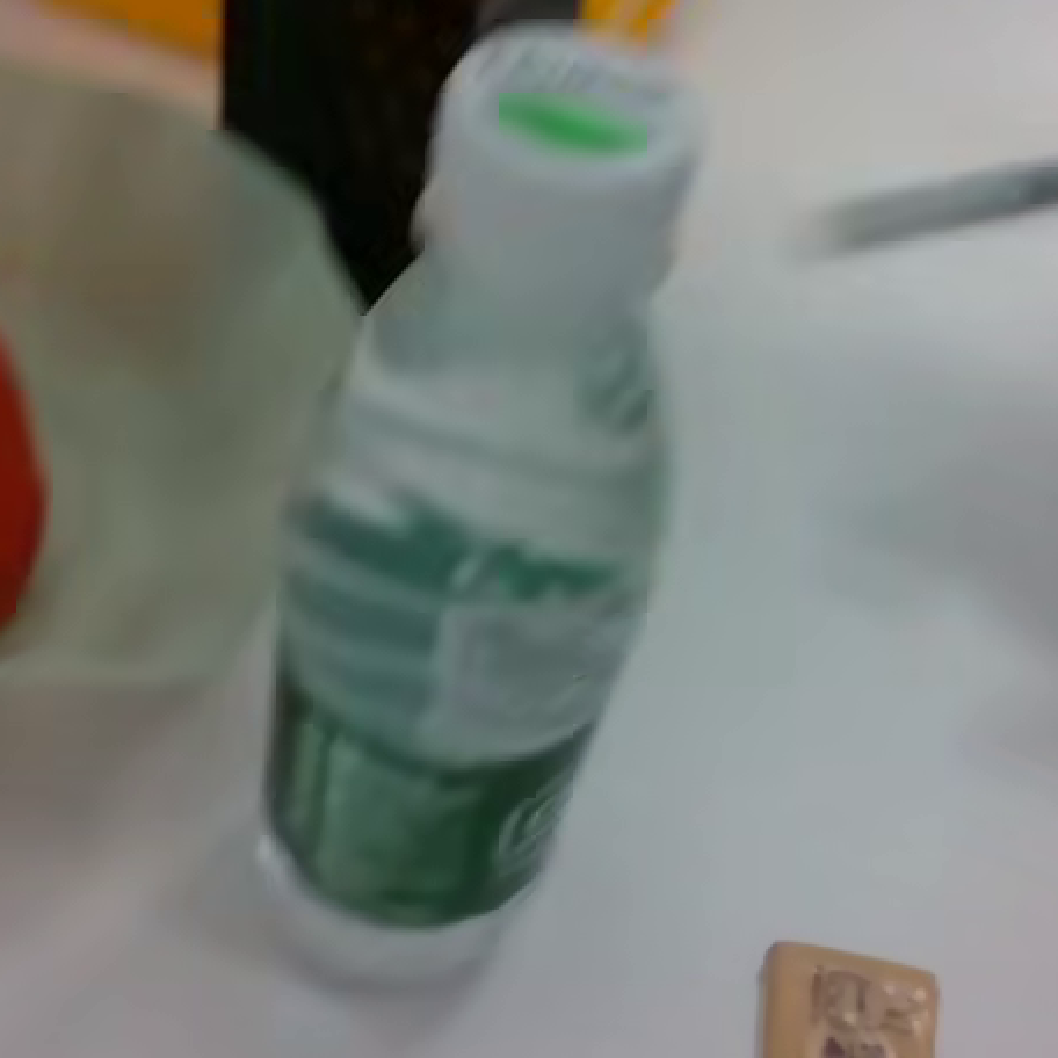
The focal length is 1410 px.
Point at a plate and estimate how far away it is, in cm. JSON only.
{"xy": [200, 293], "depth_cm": 37.5}
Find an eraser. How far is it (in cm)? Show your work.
Pixel: (848, 1010)
Endpoints: (762, 999), (938, 999)
Apparent span = 938 - 762 = 176 px
Real span ≈ 3.5 cm
Depth = focal length * real span / apparent span = 1410 * 3.5 / 176 = 28.0 cm
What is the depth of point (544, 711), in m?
0.219
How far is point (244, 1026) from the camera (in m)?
0.274
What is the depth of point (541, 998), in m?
0.286
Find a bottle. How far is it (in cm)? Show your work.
Pixel: (479, 527)
Endpoints: (325, 453), (651, 569)
Apparent span = sqrt((651 - 325)^2 + (569 - 453)^2) = 346 px
Real span ≈ 5.1 cm
Depth = focal length * real span / apparent span = 1410 * 5.1 / 346 = 20.8 cm
